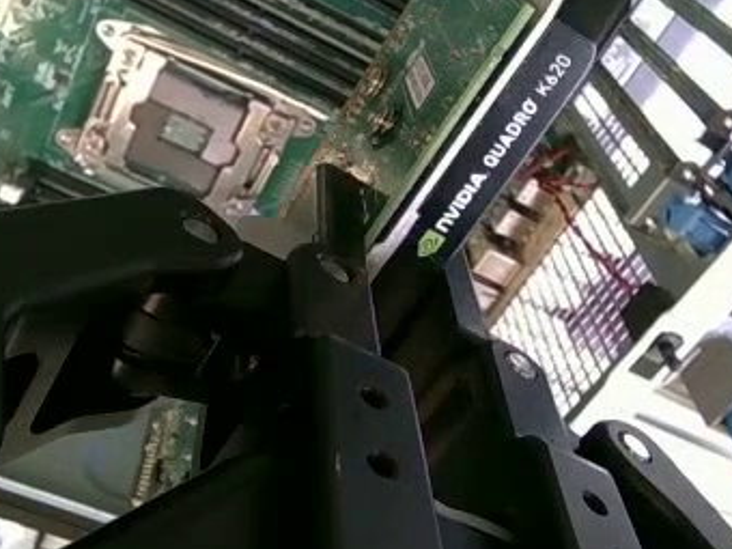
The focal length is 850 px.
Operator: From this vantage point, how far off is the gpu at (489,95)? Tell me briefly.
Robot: Roughly 134 millimetres from the viewpoint.
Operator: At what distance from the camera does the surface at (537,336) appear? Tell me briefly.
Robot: I'd estimate 354 millimetres.
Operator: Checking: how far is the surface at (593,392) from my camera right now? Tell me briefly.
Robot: Maybe 285 millimetres.
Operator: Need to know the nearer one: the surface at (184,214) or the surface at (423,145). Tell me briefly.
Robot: The surface at (184,214) sits closer.
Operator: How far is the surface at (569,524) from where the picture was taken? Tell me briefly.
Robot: 85 millimetres or so.
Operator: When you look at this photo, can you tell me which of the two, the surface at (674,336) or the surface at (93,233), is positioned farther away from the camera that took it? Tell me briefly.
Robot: My answer is the surface at (674,336).
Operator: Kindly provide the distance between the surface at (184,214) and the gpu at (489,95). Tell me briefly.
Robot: Around 54 millimetres, point to point.
